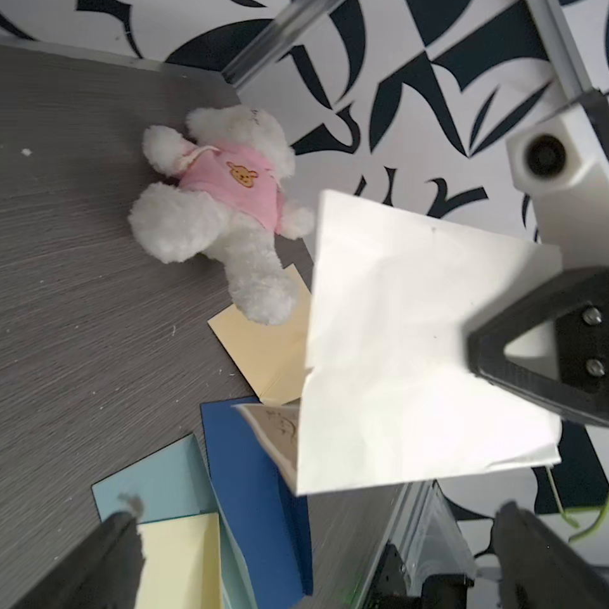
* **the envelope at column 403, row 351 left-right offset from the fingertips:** right by 33 millimetres
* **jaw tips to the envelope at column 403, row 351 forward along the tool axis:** 68 millimetres
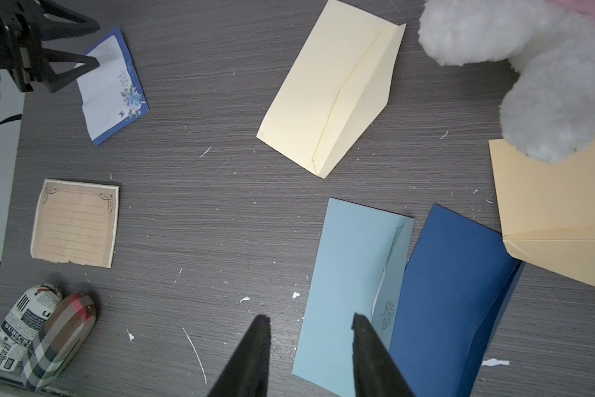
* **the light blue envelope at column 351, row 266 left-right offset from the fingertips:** right by 44 millimetres
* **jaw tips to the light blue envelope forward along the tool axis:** 188 millimetres
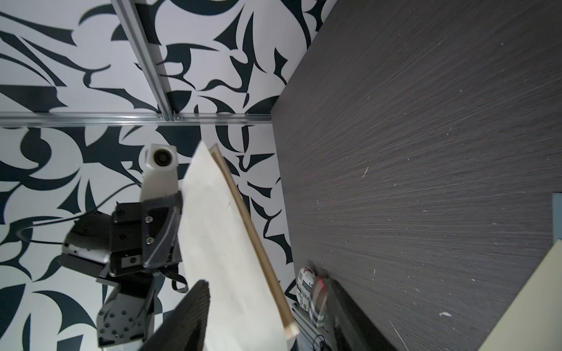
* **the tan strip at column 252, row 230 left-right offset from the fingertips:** left by 12 millimetres
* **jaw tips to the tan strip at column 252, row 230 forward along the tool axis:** 33 millimetres
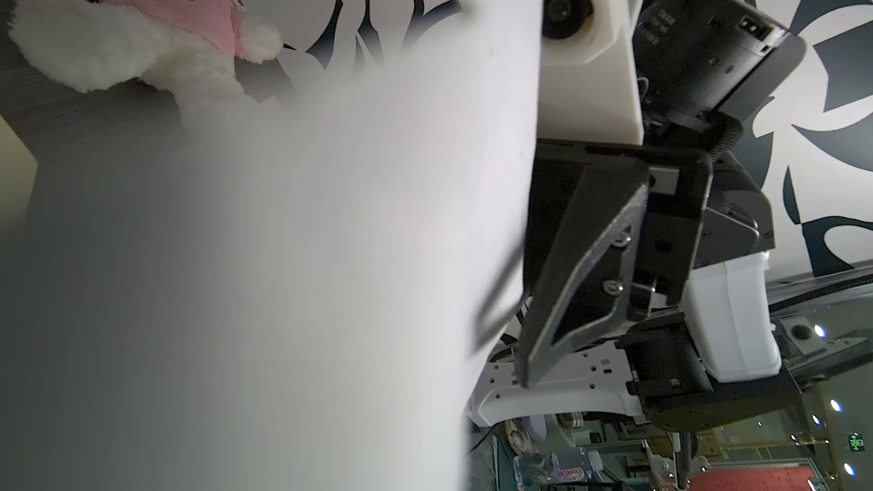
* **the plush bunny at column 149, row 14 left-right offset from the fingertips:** left by 243 millimetres
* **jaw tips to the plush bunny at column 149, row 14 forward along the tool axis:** 336 millimetres
